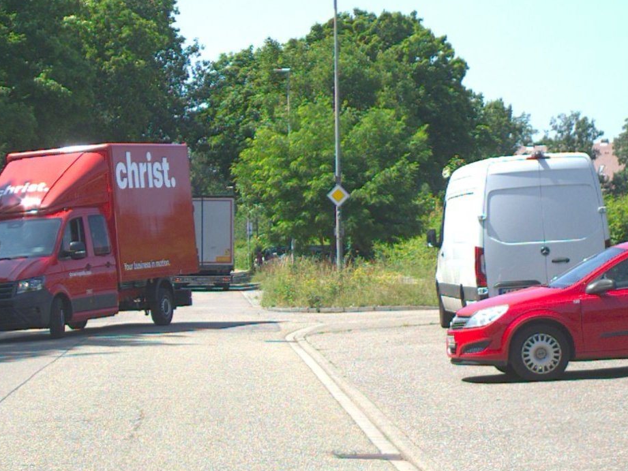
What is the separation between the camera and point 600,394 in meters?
22.3

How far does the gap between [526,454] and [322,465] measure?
1667 mm

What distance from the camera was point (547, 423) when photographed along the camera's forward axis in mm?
19696

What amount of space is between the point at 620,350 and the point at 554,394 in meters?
2.47

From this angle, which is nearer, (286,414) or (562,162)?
(286,414)

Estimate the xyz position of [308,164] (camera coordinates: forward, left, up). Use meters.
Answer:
(75.79, 0.19, 2.29)

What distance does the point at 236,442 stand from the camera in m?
18.4

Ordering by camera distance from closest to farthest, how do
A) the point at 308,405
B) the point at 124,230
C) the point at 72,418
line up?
the point at 72,418 → the point at 308,405 → the point at 124,230

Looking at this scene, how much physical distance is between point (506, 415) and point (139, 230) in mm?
22233

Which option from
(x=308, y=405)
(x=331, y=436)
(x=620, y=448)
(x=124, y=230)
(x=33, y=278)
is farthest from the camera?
(x=124, y=230)

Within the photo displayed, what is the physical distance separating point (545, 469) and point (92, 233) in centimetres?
2590

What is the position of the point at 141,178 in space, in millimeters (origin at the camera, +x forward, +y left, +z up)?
(42354, 3131, 1035)

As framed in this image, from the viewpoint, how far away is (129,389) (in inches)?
964

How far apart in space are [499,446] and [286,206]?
198ft

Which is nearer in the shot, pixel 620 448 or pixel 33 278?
pixel 620 448

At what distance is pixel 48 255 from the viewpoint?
1565 inches

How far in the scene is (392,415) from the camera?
70.4ft

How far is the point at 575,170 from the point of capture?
3280 centimetres

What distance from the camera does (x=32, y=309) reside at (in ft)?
129

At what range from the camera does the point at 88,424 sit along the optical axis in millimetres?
20054

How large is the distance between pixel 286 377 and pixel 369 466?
34.4 ft

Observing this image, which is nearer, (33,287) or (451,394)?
(451,394)

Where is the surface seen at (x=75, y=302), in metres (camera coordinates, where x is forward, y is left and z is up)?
(39.52, 4.05, -1.14)
